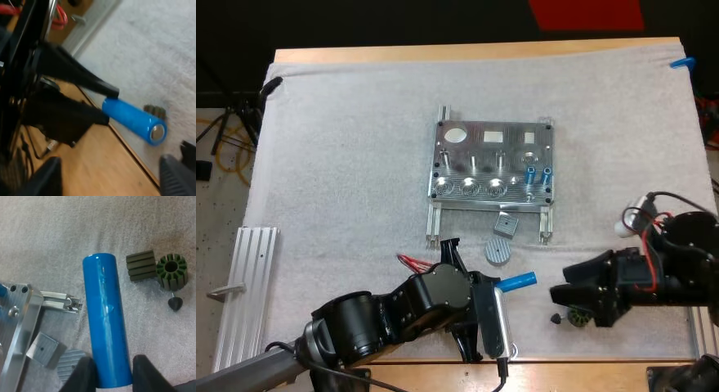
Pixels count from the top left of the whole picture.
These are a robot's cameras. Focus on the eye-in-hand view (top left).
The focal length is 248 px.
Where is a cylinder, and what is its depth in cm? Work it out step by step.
Location: (132, 118)
Edges: (128, 129), (141, 110)
Size in pixels = sqrt((141 - 128)^2 + (129 - 110)^2) = 23 px
Actual size: about 1.7 cm
Distance = focal length * actual size / size in pixels = 248 * 1.7 / 23 = 18.3 cm
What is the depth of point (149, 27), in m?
0.56
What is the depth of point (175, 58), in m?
0.48
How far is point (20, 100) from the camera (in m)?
0.20
